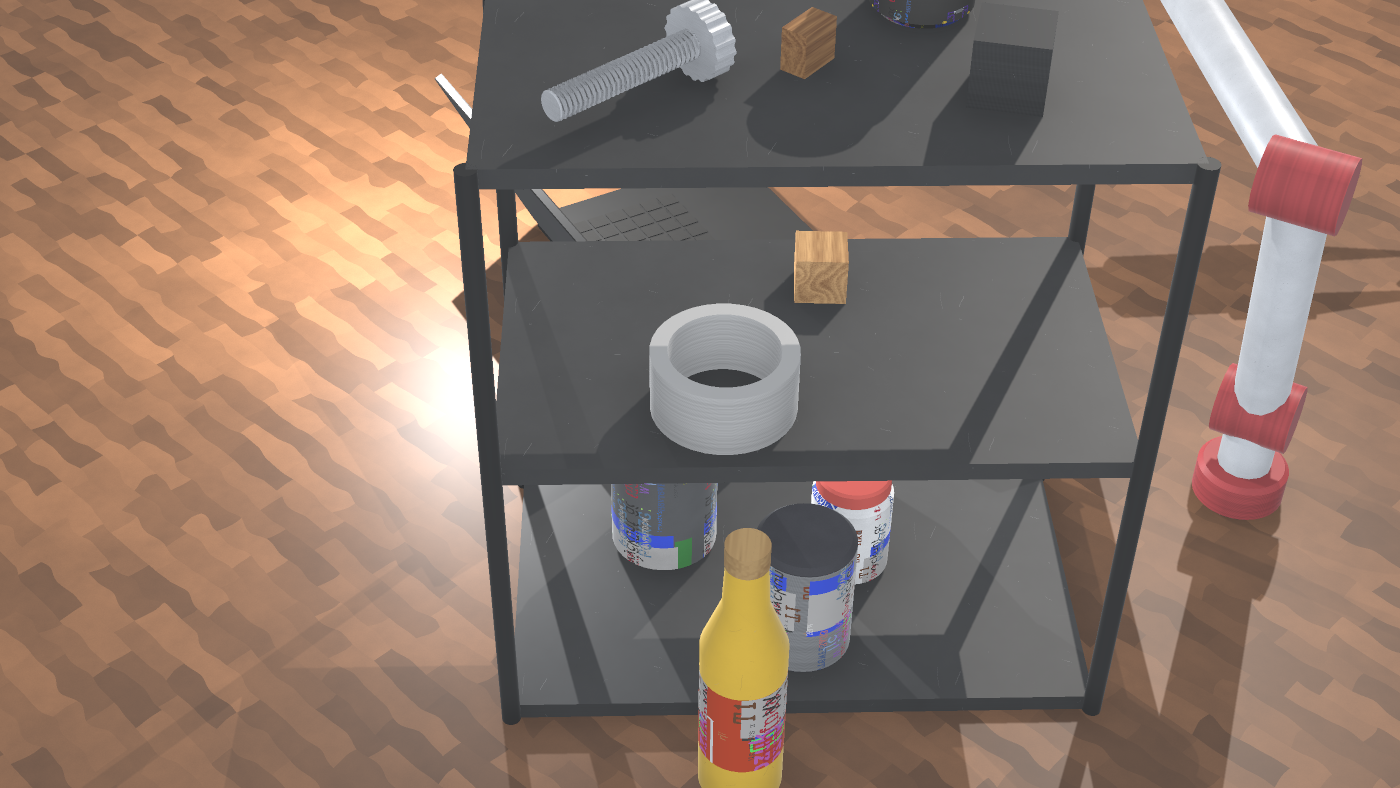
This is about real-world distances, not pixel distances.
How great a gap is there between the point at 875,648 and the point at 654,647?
166 mm

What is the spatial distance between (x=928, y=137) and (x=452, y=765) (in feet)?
1.889

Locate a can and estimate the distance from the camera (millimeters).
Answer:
(812, 581), 1358 millimeters

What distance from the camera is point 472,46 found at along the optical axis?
6.995 ft

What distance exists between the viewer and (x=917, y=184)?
111.2 cm

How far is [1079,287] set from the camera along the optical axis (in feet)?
4.599

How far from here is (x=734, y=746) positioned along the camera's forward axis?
130.6 cm

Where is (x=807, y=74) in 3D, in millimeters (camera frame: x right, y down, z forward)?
(66, -195, 1174)

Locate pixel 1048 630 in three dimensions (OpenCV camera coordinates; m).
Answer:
(0.264, 0.179, 1.461)

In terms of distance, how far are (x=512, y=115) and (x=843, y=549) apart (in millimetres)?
417

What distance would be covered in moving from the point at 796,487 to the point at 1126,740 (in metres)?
0.341

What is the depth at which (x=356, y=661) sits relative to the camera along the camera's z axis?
4.755 ft

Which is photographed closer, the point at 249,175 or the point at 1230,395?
the point at 1230,395

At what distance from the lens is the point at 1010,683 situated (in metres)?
1.420

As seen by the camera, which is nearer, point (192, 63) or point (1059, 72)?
point (1059, 72)

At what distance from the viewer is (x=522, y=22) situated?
1222 millimetres

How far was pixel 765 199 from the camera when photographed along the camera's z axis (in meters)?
1.892

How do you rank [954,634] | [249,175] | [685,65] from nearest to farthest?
[685,65]
[954,634]
[249,175]
